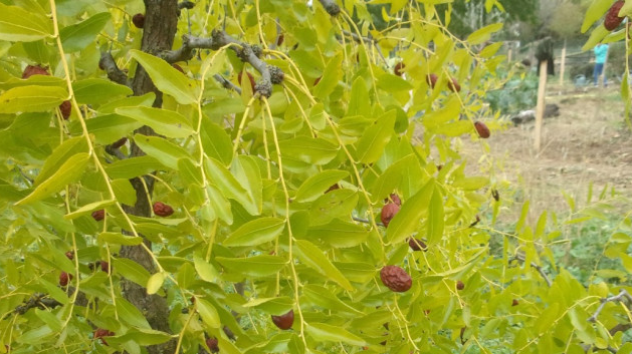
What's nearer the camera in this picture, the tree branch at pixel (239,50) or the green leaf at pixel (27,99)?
The green leaf.
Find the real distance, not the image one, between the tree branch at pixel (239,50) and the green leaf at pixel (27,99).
7.5 inches.
